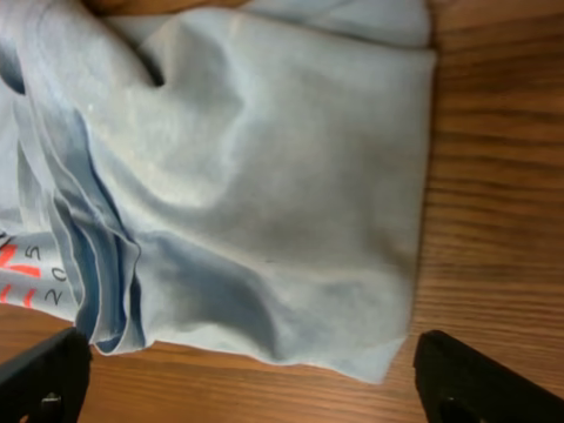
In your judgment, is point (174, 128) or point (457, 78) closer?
point (457, 78)

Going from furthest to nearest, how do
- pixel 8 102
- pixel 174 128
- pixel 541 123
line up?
1. pixel 8 102
2. pixel 174 128
3. pixel 541 123

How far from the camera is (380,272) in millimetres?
181

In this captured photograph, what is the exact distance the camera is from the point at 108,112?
0.161m

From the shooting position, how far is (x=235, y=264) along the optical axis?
0.192 m

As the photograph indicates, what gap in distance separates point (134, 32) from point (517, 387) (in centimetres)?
17.6

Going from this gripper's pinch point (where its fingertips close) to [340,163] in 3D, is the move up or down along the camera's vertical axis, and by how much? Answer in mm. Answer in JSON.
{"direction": "up", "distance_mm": 54}

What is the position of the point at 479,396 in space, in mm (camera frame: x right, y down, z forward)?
(36, 34, 72)

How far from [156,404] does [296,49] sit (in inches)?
11.37

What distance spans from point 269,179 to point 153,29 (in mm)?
81

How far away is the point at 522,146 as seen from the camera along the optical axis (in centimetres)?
14.1

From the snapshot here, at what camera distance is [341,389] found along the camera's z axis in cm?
22.8

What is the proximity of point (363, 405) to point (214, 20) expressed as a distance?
0.724 ft

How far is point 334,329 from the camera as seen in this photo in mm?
199

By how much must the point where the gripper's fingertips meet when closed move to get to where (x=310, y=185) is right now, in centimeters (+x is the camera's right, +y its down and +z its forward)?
(2.0, -4.6, 7.6)

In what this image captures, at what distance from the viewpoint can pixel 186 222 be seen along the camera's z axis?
180 millimetres

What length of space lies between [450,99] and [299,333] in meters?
0.132

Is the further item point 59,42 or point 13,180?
point 13,180

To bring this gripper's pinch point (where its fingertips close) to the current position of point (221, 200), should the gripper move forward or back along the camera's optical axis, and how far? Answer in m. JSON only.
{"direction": "forward", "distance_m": 0.081}

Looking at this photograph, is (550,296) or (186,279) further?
(186,279)

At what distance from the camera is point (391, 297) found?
186 mm

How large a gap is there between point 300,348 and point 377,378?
4.7 centimetres

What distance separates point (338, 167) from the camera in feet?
0.536

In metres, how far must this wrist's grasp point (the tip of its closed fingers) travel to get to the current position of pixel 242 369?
0.168

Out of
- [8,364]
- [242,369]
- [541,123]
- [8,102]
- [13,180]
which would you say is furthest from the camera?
[242,369]

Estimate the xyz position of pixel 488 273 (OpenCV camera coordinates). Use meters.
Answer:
(0.086, 0.026, 0.167)

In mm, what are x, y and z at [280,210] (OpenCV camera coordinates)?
(-1, 0, 177)
